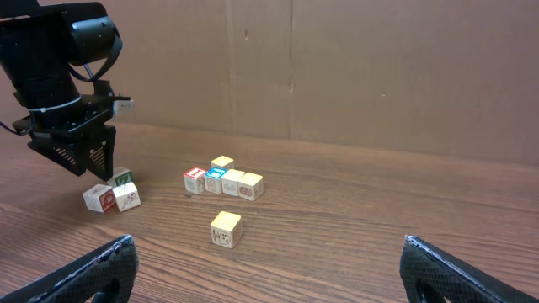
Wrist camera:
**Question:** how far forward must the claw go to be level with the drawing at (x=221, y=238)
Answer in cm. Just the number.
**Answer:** 19.3

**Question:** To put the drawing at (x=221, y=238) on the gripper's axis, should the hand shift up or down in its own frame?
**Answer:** down

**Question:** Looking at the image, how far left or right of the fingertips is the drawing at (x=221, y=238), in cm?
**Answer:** left 5.8

